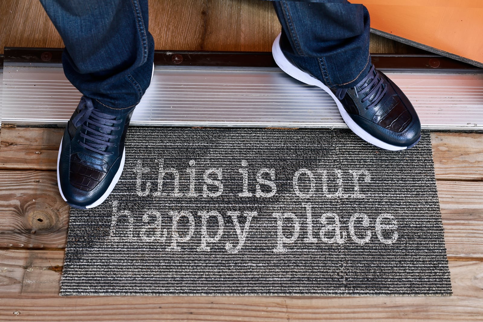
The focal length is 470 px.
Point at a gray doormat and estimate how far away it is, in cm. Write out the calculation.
Location: (260, 218)
Edges: (69, 226), (440, 215)
Span in the image = sqrt((440 - 69)**2 + (226 - 215)**2) = 371 px
Actual span ~ 64.3 cm
Distance from the camera = focal length * actual span / span in the image = 470 * 64.3 / 371 = 81.5 cm
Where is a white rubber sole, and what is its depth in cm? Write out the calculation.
Location: (110, 185)
Edges: (70, 205), (152, 65)
Span in the image = sqrt((152 - 70)**2 + (205 - 65)**2) = 162 px
Actual span ~ 28.1 cm
Distance from the camera = focal length * actual span / span in the image = 470 * 28.1 / 162 = 81.5 cm
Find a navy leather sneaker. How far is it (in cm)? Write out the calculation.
Location: (367, 106)
Edges: (272, 50), (420, 136)
Span in the image = sqrt((420 - 272)**2 + (136 - 50)**2) = 171 px
Actual span ~ 29.7 cm
Distance from the camera = focal length * actual span / span in the image = 470 * 29.7 / 171 = 81.6 cm
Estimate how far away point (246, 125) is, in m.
0.860
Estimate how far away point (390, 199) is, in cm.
82.2
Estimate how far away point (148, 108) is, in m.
0.865
